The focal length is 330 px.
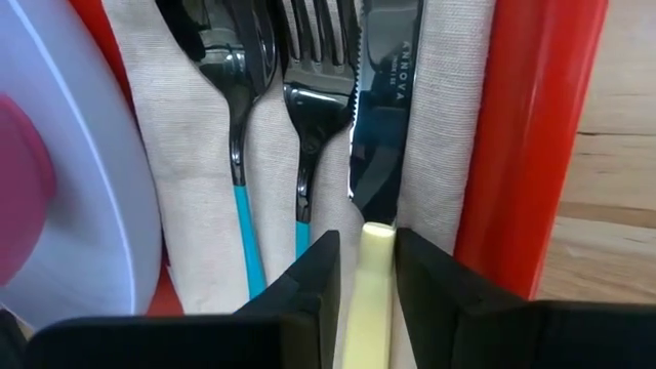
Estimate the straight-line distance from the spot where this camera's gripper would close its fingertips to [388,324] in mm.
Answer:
31

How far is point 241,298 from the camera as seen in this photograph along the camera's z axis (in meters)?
0.151

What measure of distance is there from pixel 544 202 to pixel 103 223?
8.10 inches

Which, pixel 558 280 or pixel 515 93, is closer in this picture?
pixel 515 93

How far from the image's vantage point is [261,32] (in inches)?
3.66

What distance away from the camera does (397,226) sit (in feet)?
0.333

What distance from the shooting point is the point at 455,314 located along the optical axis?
0.198 ft

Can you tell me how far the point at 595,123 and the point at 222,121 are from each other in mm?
109

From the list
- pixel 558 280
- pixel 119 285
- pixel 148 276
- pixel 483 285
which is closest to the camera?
pixel 483 285

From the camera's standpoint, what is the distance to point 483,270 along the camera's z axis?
0.088m

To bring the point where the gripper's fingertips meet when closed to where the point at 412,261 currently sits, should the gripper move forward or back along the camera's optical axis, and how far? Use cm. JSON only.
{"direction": "back", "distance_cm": 2.7}

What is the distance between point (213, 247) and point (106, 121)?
0.207 feet

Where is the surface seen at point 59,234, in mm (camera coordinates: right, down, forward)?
(-173, 31, 207)

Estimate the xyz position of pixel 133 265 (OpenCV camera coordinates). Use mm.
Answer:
(-82, 33, 135)

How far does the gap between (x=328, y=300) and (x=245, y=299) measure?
0.300ft

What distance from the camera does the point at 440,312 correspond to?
0.220 feet

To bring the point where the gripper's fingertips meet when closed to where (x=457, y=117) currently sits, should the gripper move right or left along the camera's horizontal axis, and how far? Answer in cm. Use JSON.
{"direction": "right", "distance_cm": 1.9}

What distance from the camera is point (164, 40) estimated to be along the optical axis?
0.111 metres

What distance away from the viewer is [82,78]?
0.111 meters

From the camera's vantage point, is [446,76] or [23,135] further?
[23,135]

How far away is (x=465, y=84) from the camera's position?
0.253 ft

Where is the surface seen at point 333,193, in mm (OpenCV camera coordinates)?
(0, 2, 107)

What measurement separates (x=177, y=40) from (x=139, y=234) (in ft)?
0.256

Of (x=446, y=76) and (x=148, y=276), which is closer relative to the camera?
(x=446, y=76)

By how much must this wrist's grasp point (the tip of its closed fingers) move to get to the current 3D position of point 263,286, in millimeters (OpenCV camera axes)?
(-41, 24, 32)

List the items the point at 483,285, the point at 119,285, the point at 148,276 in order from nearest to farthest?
1. the point at 483,285
2. the point at 148,276
3. the point at 119,285

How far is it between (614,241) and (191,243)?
0.151 meters
